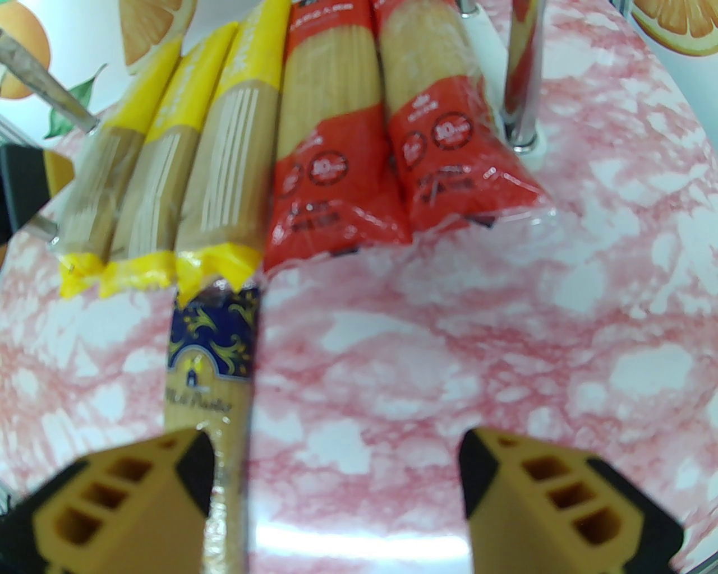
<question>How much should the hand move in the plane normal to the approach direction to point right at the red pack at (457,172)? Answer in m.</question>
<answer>It's 0.05 m right and 0.05 m up.</answer>
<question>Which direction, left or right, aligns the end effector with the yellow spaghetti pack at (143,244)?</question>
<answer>That's left.</answer>
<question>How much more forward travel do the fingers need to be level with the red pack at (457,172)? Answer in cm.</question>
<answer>10 cm more.</answer>
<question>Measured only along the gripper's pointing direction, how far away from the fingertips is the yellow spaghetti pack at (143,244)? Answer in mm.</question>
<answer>That'd be 152 mm.</answer>
